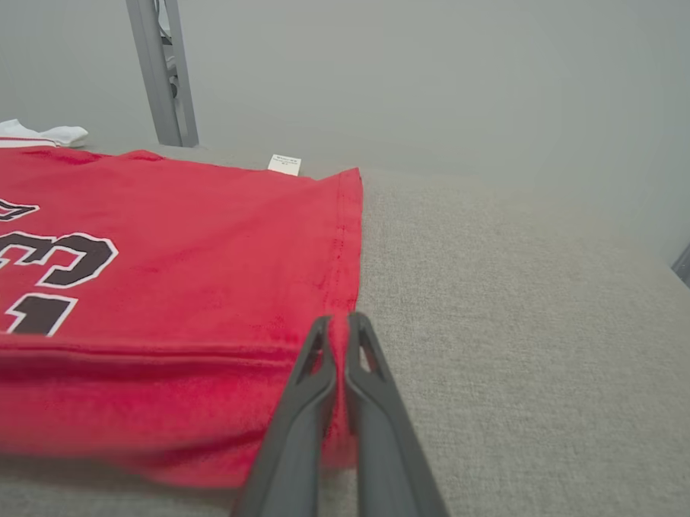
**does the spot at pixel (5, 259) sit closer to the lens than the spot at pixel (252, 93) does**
Yes

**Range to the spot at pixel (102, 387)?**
Approximately 0.123 m

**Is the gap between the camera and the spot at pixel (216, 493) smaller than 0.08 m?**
No

